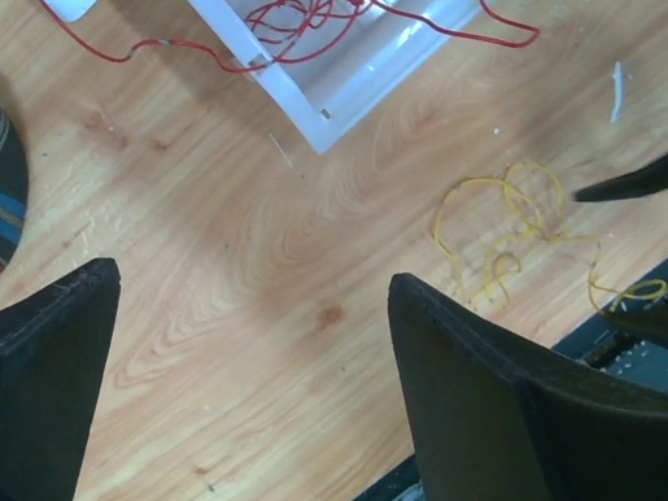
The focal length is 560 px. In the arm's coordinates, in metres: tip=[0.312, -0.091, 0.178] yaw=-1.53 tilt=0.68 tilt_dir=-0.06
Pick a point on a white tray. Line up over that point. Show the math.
White tray: at (304, 108)
Where the gripper would land: (232, 181)
Offset right in the picture ≈ 0.028 m
Offset up in the picture ≈ 0.042 m
Picture right, in the arm's axes = (cos(yaw), sin(yaw)) = (cos(-1.53), sin(-1.53)) = (0.041, -0.999)
Picture up, in the arm's axes = (-sin(yaw), cos(yaw)) = (0.999, 0.041)
Move = offset right × picture right + offset up × picture up = 0.028 × (0.041, -0.999) + 0.042 × (0.999, 0.041) = (0.043, -0.026) m
Target = tip + move = (0.312, -0.091) + (0.043, -0.026) = (0.355, -0.117) m
Length of the move = √(0.043² + (-0.026)²) = 0.050 m
Lined up before moving (within 0.02 m)? 0.050 ≥ 0.02, so no
